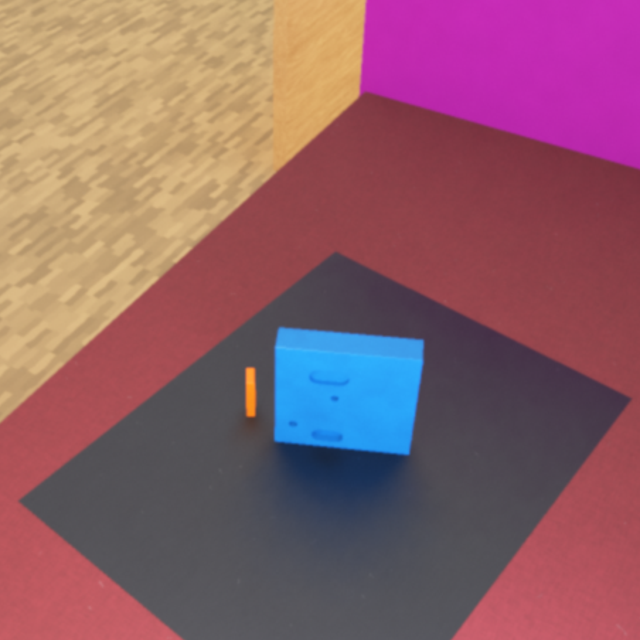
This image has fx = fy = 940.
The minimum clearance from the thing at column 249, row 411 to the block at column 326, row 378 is 2.8 centimeters.
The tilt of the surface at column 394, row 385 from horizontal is 90 deg.
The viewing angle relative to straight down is 48 deg.
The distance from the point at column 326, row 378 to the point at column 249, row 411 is 13.3 centimeters.
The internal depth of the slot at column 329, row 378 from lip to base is 0.6 centimeters.
